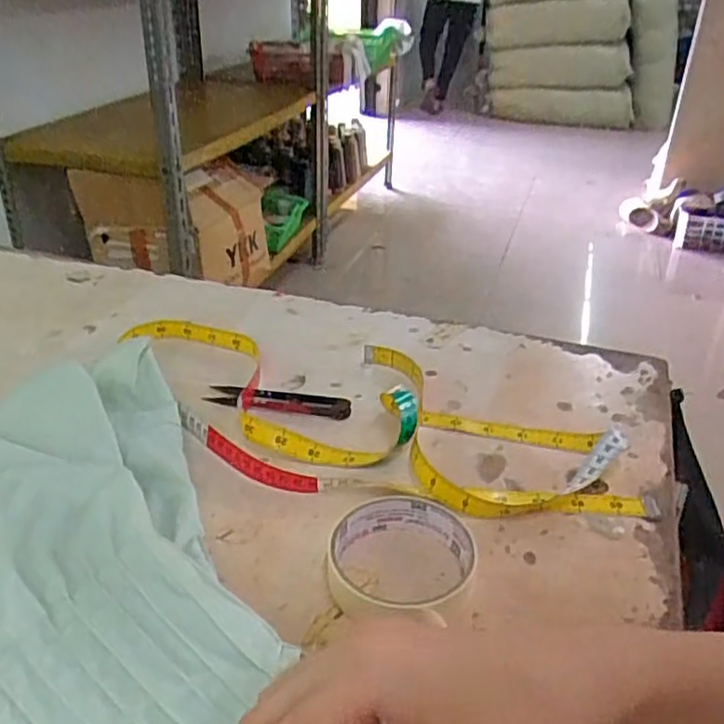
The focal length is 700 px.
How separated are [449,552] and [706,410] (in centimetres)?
173.8

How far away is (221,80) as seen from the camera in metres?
2.23

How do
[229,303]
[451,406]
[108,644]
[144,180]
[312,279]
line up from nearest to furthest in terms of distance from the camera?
[108,644], [451,406], [229,303], [144,180], [312,279]

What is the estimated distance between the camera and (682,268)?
2559 millimetres

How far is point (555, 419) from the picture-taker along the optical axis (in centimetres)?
54.4

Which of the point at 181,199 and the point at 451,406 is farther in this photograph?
the point at 181,199

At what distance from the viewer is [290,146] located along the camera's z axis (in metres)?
2.80

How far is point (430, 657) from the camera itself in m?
0.22

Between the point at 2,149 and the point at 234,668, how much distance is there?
1.64m

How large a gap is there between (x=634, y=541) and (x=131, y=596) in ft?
0.98

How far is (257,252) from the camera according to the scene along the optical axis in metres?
1.98

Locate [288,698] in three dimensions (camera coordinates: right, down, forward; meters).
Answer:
(-0.024, 0.109, 0.226)

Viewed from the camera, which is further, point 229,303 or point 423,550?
point 229,303

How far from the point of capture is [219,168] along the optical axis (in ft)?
5.98

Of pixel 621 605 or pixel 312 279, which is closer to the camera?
pixel 621 605

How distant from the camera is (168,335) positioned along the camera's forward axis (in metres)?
0.64

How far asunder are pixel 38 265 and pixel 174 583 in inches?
20.87

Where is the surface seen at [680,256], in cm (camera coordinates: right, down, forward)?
(118.4, -39.2, 259.5)

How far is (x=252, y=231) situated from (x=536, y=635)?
6.000 ft

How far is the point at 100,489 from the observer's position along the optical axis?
42.7cm

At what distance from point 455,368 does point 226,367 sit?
19.7 cm

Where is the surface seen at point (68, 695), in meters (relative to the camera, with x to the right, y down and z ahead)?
(-0.136, 0.155, 0.325)

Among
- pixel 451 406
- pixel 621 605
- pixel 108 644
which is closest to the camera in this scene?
pixel 108 644
